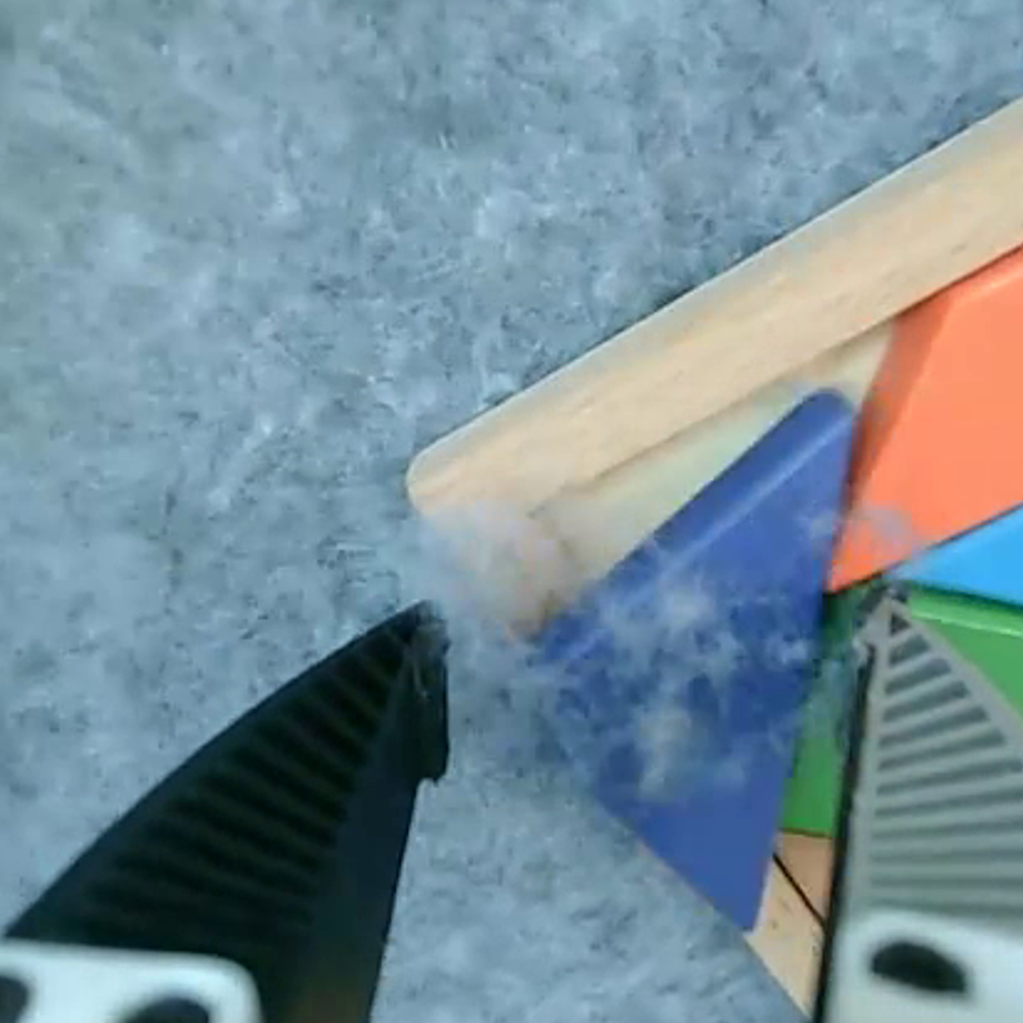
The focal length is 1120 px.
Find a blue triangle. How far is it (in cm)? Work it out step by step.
Location: (682, 657)
Edges: (570, 610), (812, 665)
Size in pixels = sqrt((812 - 570)^2 + (665 - 610)^2) = 248 px
Physical size: about 2.6 cm
Depth = focal length * physical size / size in pixels = 1120 * 2.6 / 248 = 11.7 cm
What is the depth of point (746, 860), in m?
0.129
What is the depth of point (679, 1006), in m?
0.163
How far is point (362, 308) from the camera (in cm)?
11.4
